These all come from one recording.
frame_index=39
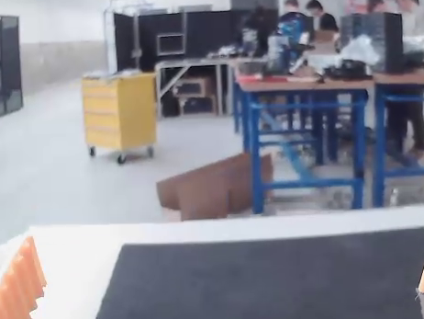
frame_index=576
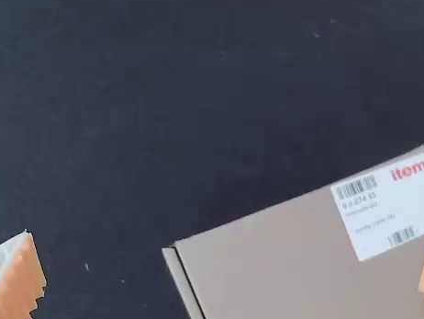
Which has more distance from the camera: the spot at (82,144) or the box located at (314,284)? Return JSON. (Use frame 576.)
{"value": "spot at (82,144)"}
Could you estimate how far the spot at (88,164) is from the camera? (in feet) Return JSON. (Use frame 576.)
{"value_ft": 1.2}
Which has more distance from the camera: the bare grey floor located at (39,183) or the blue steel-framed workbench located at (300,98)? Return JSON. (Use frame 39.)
{"value": "bare grey floor"}
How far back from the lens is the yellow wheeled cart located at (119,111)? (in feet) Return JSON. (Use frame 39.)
{"value_ft": 15.1}
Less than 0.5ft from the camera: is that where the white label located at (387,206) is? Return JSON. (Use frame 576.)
{"value": false}
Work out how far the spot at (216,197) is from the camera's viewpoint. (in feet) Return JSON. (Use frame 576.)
{"value_ft": 1.2}
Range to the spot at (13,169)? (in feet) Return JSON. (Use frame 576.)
{"value_ft": 1.2}
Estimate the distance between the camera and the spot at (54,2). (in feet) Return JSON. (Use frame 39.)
{"value_ft": 26.9}
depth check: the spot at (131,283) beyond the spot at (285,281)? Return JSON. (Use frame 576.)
{"value": true}
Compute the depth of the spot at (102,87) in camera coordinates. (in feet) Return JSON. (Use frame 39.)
{"value_ft": 15.2}
